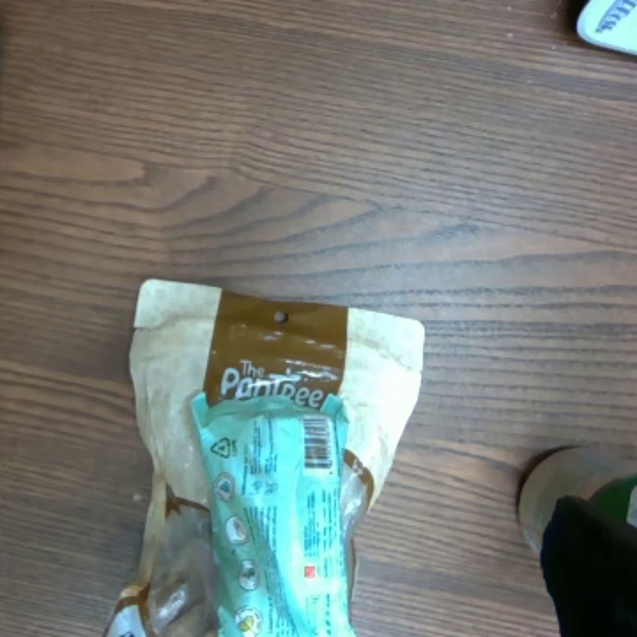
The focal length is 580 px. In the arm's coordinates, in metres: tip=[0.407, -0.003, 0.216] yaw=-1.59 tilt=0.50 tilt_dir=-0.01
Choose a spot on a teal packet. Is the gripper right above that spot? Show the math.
Teal packet: pixel (273, 441)
Where the gripper would land: (262, 405)
Offset right in the picture ≈ 0.005 m
Offset up in the picture ≈ -0.016 m
Picture right, in the arm's axes = (cos(yaw), sin(yaw)) = (cos(-1.59), sin(-1.59)) = (-0.019, -1.000)
Picture up, in the arm's axes = (-sin(yaw), cos(yaw)) = (1.000, -0.019)
Move = offset right × picture right + offset up × picture up = 0.005 × (-0.019, -1.000) + (-0.016) × (1.000, -0.019) = (-0.016, -0.005) m
Goal = tip + move = (0.407, -0.003) + (-0.016, -0.005) = (0.391, -0.008) m
Length of the move = √((-0.016)² + (-0.005)²) = 0.017 m
Lined up (within 0.02 m)? 0.017 < 0.02, so yes
